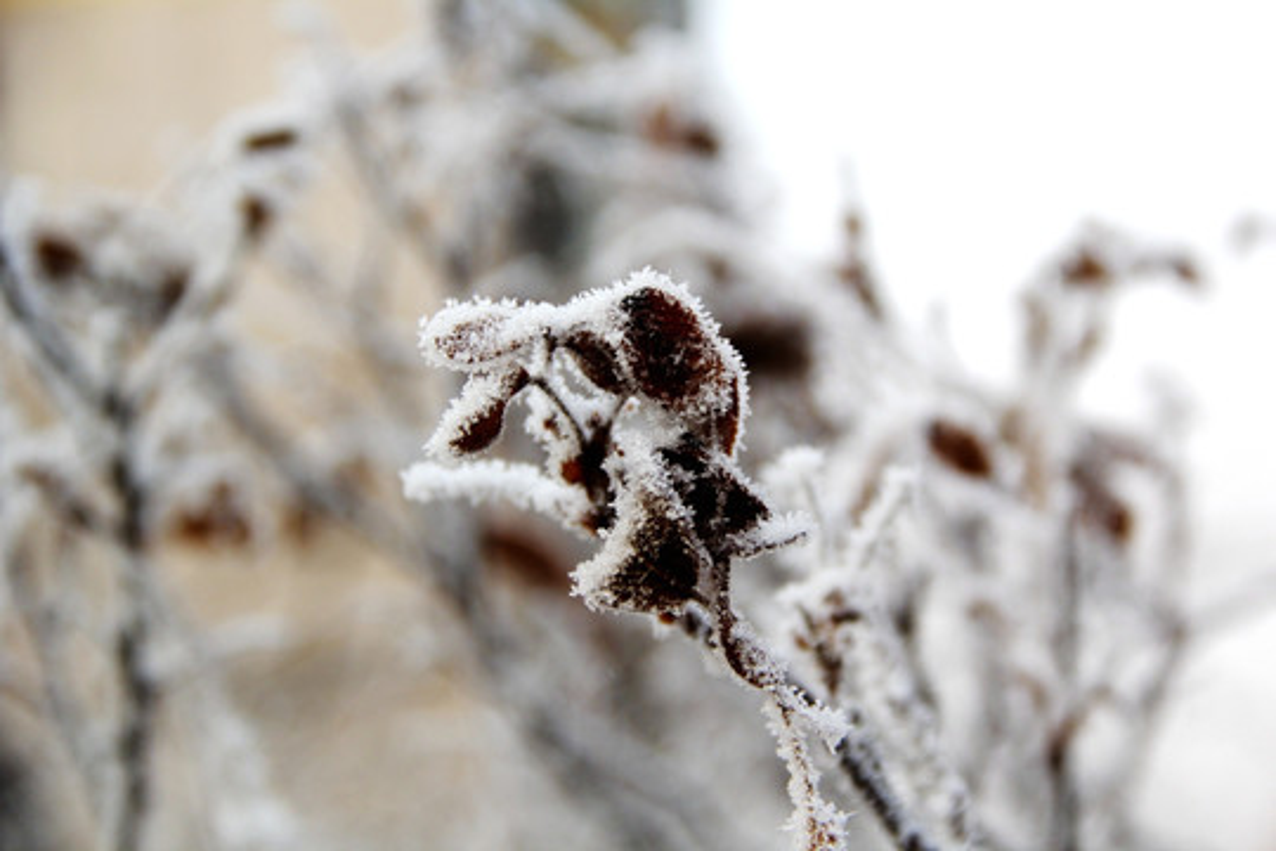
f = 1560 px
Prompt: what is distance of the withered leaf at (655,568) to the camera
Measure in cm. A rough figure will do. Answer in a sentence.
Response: The depth of the withered leaf at (655,568) is 19 cm.

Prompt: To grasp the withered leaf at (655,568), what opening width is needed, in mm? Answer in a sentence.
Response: The withered leaf at (655,568) is approximately 12 mm in width.

